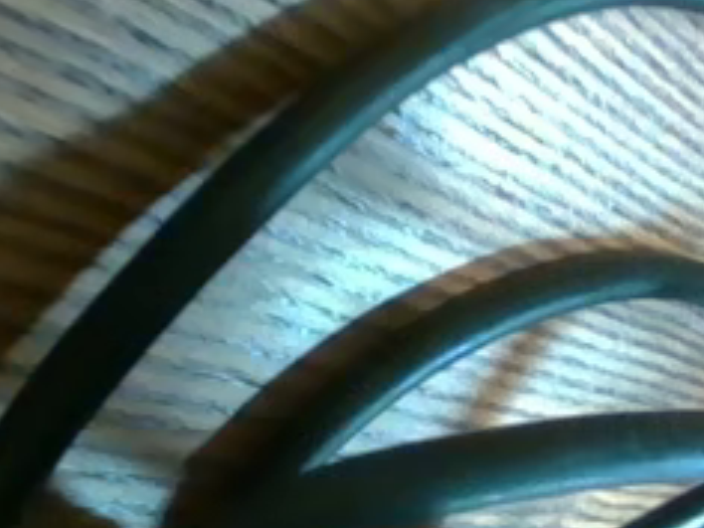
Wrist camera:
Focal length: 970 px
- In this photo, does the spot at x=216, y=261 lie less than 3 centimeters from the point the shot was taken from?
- Nope
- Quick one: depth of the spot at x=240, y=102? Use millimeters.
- 76 millimeters
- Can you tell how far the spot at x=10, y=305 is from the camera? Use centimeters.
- 7.1 centimeters
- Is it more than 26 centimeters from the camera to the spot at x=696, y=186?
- Nope
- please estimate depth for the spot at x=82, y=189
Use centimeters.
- 7.1 centimeters
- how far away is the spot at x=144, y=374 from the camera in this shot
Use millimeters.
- 81 millimeters
